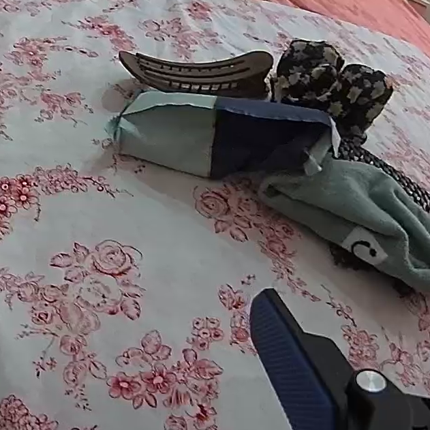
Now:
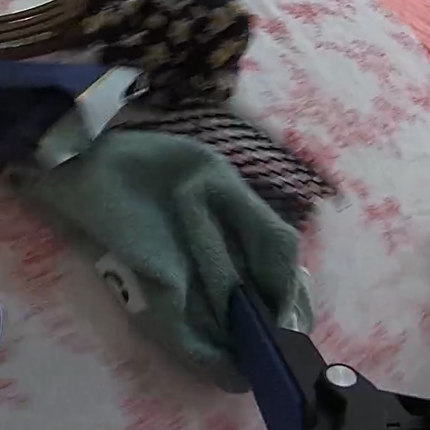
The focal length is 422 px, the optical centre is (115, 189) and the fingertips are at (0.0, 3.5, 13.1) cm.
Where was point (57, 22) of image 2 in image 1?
[245, 76]
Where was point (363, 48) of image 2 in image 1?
out of view
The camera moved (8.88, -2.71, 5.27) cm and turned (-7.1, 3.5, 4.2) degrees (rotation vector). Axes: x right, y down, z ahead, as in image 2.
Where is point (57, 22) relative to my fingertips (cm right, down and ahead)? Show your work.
In image 1: (245, 76)
Lens distortion: too large to triangulate
Estimated depth: about 19.0 cm
Right of the camera: about -2.8 cm
Down from the camera: about -8.0 cm
Offset = (right, down, depth) - fingertips = (-2.8, -8.0, 19.0) - (0.0, 3.5, 13.1) = (-2.8, -11.5, 5.9) cm
Would closing now pinch that exact spot? no
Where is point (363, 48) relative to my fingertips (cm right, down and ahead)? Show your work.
In image 1: out of view, so can't triangulate
Estimated depth: about 25.0 cm
Right of the camera: about 17.6 cm
Down from the camera: about -10.0 cm
Offset = (right, down, depth) - fingertips = (17.6, -10.0, 25.0) - (0.0, 3.5, 13.1) = (17.6, -13.5, 11.9) cm
Would closing now pinch that exact spot? no
